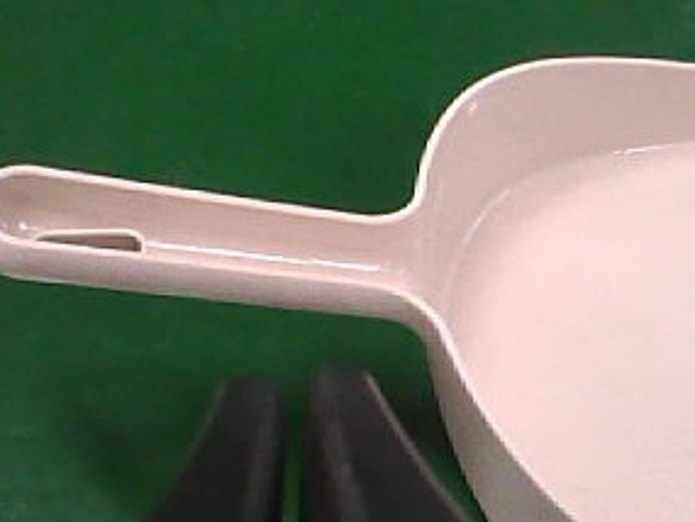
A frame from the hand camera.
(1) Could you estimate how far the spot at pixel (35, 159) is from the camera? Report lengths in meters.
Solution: 0.450 m.
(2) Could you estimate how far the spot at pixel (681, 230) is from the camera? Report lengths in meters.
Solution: 0.432 m.
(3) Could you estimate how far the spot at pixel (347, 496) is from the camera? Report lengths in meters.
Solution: 0.093 m.
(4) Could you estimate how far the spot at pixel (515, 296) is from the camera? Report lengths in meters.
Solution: 0.408 m.
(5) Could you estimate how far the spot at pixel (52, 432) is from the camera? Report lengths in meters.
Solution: 0.374 m.
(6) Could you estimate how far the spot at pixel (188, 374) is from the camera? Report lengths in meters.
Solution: 0.389 m.
